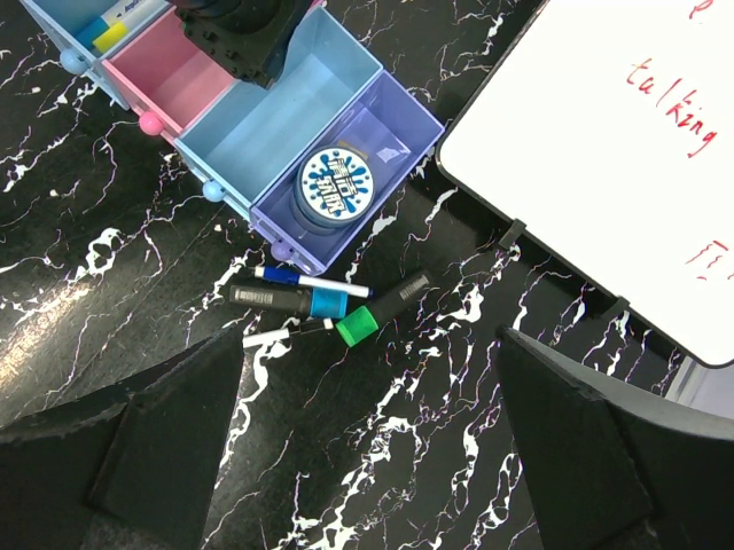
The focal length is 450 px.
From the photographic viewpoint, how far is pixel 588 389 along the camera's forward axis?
0.304 feet

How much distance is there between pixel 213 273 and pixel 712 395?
599mm

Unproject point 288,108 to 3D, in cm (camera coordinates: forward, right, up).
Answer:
(42.7, -7.9, 16.4)

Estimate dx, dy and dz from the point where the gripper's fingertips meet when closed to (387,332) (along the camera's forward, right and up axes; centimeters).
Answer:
(29.3, 1.7, -3.3)

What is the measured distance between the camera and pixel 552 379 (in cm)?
10.4

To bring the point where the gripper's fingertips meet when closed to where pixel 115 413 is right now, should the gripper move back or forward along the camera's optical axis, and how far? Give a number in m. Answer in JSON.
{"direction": "back", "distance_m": 0.068}

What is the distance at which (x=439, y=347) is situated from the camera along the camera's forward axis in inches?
17.86

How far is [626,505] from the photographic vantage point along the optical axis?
2.92 inches

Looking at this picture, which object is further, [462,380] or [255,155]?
[462,380]

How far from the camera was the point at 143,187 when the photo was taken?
39.7 cm

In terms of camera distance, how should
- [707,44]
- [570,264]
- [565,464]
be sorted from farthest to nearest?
[570,264]
[707,44]
[565,464]

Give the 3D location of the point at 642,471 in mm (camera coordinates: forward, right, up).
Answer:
(70, 43, -30)

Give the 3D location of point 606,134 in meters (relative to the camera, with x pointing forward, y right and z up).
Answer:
(0.403, 0.212, 0.132)

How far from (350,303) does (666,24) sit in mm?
356

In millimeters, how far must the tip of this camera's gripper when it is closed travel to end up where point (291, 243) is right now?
216

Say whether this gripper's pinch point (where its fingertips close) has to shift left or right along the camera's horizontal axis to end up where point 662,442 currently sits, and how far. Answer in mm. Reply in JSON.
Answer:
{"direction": "right", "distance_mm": 44}

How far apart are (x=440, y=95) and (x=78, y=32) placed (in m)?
0.34

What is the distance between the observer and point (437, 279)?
458mm

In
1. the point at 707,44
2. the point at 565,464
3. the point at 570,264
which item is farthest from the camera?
the point at 570,264

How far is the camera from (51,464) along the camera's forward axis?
62mm

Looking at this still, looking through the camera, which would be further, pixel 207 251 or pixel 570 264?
pixel 570 264

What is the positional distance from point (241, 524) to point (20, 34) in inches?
18.39

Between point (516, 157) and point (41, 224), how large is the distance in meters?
0.42

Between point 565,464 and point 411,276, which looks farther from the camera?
point 411,276

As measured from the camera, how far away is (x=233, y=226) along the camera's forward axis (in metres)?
0.41

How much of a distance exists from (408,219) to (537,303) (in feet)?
0.55

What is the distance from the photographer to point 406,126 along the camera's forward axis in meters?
0.42
